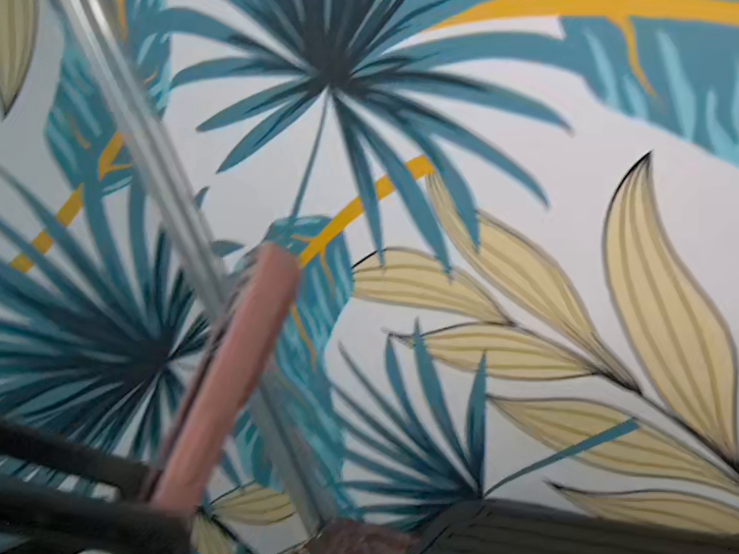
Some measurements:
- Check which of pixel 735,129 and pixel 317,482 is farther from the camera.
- Pixel 317,482
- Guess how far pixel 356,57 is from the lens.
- Roughly 0.597 meters
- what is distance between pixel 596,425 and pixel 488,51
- Roughly 0.291 meters
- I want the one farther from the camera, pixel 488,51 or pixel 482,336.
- Pixel 482,336
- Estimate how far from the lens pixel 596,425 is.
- Roughly 0.528 meters
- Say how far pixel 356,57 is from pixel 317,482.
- Roughly 0.527 meters
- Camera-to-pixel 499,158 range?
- Roughly 0.519 meters
